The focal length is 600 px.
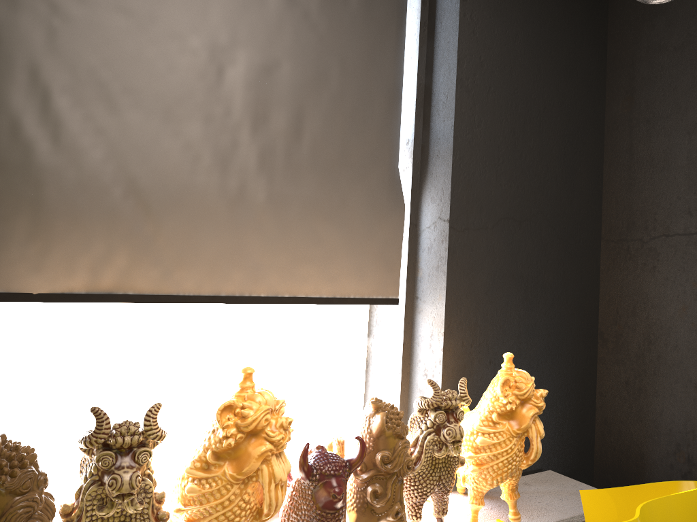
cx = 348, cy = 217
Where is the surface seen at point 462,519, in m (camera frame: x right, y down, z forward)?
(0.44, 1.16, 2.30)

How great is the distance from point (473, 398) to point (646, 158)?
1.52m

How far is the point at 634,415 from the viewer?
3011mm

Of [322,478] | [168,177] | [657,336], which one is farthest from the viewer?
[657,336]

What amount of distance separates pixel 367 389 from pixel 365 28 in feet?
5.63

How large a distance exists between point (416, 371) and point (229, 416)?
4.29 feet

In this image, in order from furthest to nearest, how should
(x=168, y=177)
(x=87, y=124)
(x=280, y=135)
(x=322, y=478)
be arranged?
1. (x=280, y=135)
2. (x=168, y=177)
3. (x=87, y=124)
4. (x=322, y=478)

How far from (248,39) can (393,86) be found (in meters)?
0.73

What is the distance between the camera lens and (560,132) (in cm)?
308

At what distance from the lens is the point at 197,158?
88.3 inches

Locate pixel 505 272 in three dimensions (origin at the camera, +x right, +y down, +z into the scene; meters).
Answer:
(0.74, 0.26, 2.83)

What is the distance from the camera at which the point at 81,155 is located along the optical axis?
201 cm

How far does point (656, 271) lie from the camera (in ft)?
9.78

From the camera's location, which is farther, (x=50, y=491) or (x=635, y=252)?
(x=635, y=252)

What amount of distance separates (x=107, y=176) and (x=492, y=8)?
1.88 m

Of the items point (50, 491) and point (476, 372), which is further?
point (476, 372)

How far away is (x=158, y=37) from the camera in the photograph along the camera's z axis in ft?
7.15

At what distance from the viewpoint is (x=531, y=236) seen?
9.64 ft

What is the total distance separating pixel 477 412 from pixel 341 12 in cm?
174

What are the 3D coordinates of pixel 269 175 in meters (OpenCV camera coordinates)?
(-0.32, -0.17, 2.40)

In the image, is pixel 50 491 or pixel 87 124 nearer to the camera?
pixel 87 124

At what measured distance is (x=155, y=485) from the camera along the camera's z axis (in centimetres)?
157

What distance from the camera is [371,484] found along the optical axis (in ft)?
6.20
